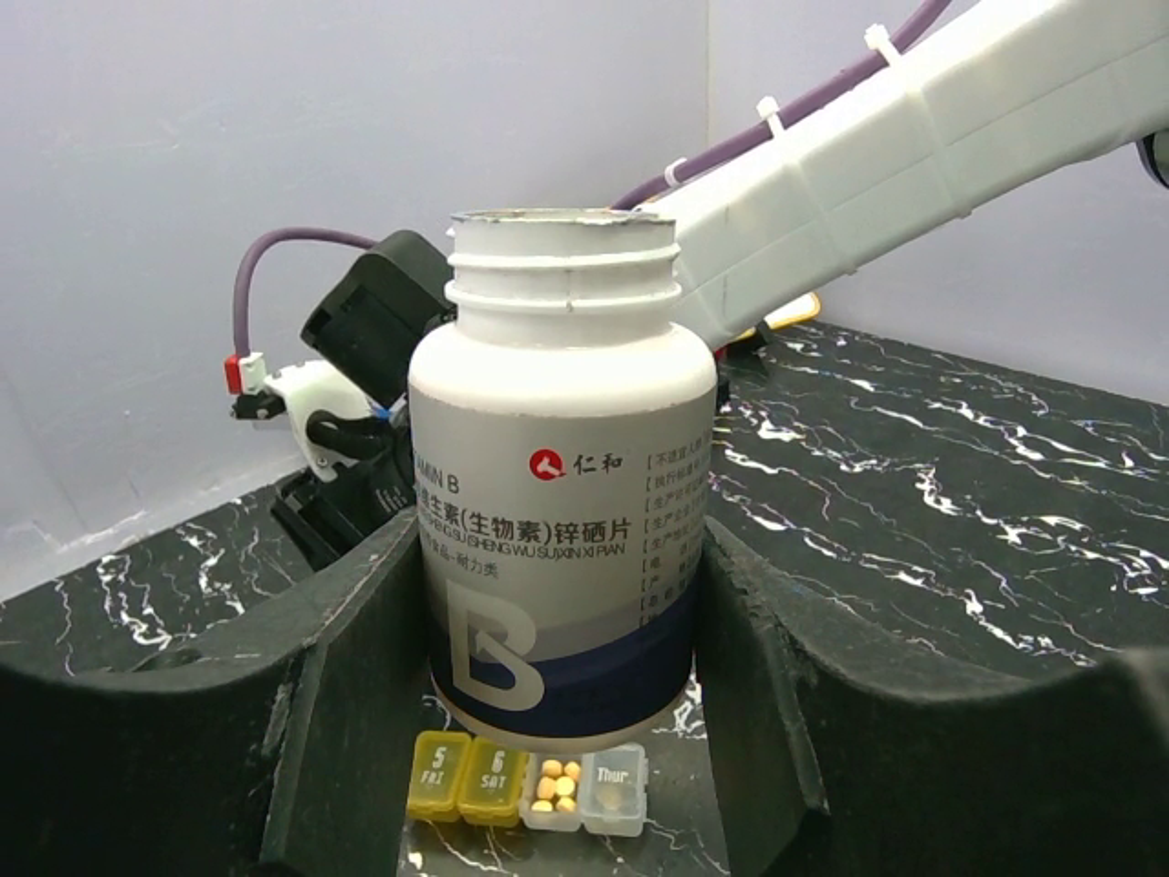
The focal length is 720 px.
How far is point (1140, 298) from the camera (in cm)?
61.8
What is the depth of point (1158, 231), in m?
0.590
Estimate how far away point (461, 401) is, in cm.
10.1
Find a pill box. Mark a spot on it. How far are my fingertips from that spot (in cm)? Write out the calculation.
Where the fingertips would meet: at (562, 534), depth ≈ 14.9 cm
Pill box: at (494, 777), depth ≈ 33.7 cm
Ahead = object depth − fingertip depth = 33.7 − 14.9 = 18.8 cm
Right of the fingertips ≈ -3.5 cm
Down from the fingertips ≈ 13.9 cm
Distance = √(ahead² + right² + down²) = √(18.8² + (-3.5)² + 13.9²) = 23.6 cm
